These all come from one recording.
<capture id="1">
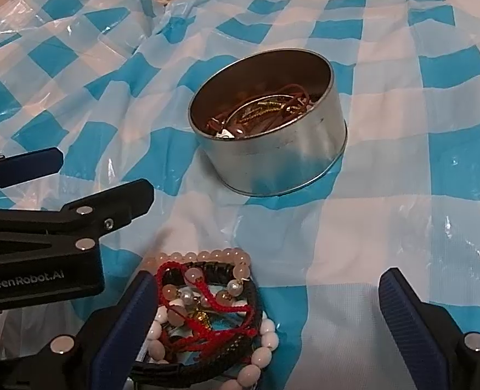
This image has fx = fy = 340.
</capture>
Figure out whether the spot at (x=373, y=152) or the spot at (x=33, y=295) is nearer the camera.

The spot at (x=33, y=295)

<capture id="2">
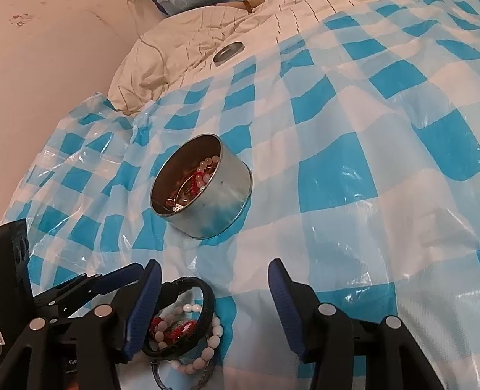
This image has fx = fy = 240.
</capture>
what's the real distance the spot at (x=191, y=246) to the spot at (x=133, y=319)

15.8 cm

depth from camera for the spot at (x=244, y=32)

62.1 cm

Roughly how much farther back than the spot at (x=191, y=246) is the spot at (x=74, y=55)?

51.4 cm

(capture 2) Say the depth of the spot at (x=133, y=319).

6.7 cm

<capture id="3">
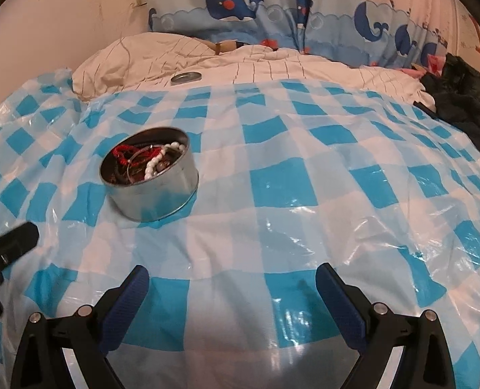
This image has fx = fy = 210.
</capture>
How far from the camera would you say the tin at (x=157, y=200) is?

17.1 cm

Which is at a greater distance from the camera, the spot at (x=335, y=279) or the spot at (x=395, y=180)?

The spot at (x=395, y=180)

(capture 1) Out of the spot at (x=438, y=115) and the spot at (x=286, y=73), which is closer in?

The spot at (x=438, y=115)

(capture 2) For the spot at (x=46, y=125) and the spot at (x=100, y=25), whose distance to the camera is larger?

The spot at (x=100, y=25)

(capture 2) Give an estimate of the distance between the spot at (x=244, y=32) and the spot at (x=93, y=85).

69.5 cm

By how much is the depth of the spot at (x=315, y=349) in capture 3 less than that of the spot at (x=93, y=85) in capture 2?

74.0 cm

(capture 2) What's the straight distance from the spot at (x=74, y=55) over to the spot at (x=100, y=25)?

29.0 cm

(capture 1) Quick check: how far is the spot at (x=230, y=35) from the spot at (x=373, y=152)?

24.3 cm

